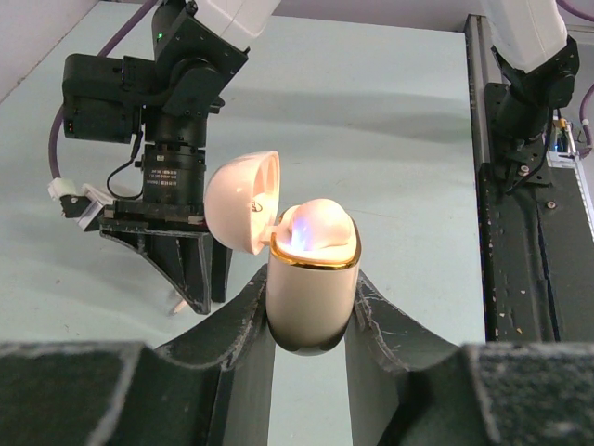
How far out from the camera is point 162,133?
0.36 m

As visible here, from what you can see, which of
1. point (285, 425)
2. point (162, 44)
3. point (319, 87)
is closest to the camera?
point (162, 44)

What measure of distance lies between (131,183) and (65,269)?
5.19 inches

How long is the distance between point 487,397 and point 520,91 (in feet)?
1.72

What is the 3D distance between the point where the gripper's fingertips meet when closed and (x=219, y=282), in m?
0.28

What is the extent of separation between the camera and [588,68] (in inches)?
24.43

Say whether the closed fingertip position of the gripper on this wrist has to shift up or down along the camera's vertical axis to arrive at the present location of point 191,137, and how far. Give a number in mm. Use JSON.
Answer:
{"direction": "up", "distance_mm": 96}

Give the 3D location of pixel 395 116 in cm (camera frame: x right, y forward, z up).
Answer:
(14.5, 57.8, 15.5)

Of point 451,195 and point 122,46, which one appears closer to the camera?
point 451,195

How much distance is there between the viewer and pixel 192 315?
1.364 ft

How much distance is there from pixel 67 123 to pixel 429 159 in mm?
413

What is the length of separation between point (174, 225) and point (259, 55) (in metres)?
0.44

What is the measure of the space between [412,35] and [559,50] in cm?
34.1

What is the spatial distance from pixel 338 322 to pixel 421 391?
50mm

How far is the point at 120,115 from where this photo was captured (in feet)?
1.15

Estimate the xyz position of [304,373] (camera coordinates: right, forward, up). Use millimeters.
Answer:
(8, 376, -142)

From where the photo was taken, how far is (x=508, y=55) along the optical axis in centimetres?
42.8

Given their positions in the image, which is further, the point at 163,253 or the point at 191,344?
the point at 163,253

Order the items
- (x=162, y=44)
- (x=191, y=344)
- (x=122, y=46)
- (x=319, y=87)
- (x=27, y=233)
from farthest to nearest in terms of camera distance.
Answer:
(x=122, y=46), (x=319, y=87), (x=27, y=233), (x=162, y=44), (x=191, y=344)

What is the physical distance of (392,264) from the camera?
0.44 m

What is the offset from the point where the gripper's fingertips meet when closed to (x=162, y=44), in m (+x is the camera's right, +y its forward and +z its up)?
(-0.109, 0.163, 0.157)

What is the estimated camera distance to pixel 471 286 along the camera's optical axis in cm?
41.9

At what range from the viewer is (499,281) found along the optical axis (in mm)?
417

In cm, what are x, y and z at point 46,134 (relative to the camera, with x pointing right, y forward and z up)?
(-35.6, 58.5, 12.7)

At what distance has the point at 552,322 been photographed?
38.9 centimetres

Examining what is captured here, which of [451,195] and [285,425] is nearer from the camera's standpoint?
[285,425]

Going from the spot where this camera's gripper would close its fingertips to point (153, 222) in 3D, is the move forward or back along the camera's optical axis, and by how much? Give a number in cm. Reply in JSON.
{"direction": "forward", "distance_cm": 20.5}
